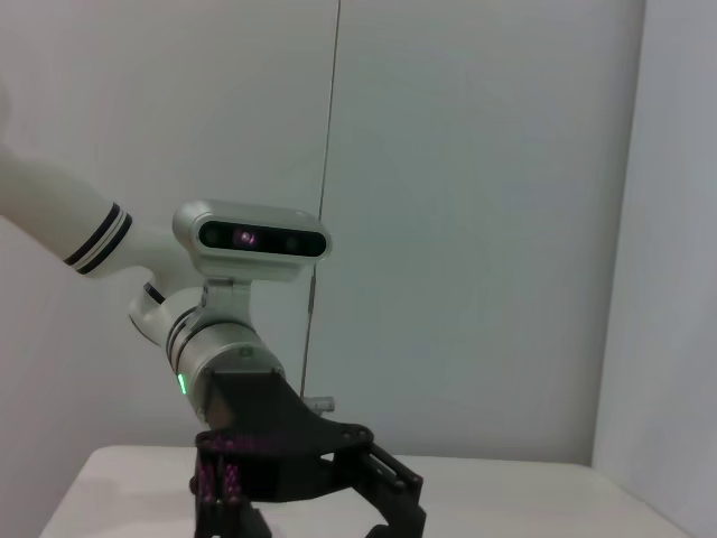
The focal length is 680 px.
Measured from the camera, the farther of pixel column 305, row 336 and pixel column 138, row 471 is pixel column 305, row 336.
The direct distance between pixel column 155, row 374 and pixel column 138, row 471 works out to 10.7cm.
A string stretched from pixel column 305, row 336 to pixel column 541, row 354 would measure 27.0cm.
Going straight from pixel column 268, row 53 to pixel column 615, row 299 covers 45.7cm.
Judging by eye, pixel column 268, row 53 is 68.4cm from the camera.
The depth of pixel column 615, row 299 is 75.9cm.
